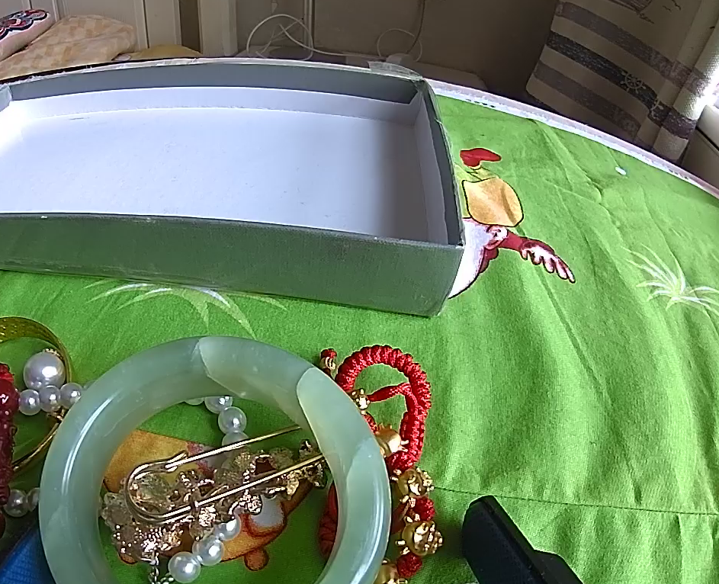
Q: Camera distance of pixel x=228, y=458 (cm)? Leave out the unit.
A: 11.3
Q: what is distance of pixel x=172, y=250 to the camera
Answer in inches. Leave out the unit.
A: 5.8
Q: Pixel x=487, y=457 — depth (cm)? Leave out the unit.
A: 12.5
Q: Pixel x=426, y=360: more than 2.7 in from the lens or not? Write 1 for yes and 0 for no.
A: 1
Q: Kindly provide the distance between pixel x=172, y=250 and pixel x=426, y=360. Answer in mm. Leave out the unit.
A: 90
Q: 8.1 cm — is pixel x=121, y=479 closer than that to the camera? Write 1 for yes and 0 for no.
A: 0
